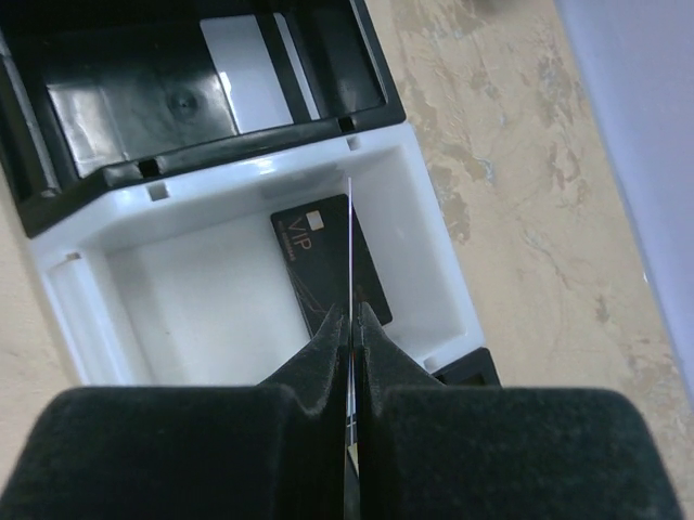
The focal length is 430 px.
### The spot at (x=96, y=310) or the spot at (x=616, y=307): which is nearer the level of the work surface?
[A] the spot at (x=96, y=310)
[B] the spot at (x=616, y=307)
[B] the spot at (x=616, y=307)

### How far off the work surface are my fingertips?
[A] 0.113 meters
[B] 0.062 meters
[A] 0.113 meters

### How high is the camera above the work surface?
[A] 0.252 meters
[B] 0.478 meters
[A] 0.252 meters

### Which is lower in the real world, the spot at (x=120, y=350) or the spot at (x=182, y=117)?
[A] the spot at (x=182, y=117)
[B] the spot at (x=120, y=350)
[A] the spot at (x=182, y=117)

